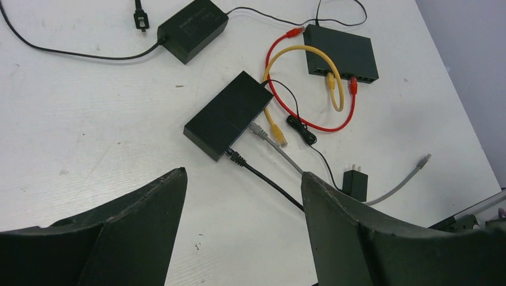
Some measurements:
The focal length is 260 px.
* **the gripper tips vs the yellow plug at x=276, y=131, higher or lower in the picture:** Lower.
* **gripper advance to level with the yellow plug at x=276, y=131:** 0.204 m.
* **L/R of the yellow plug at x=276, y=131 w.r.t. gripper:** Right.
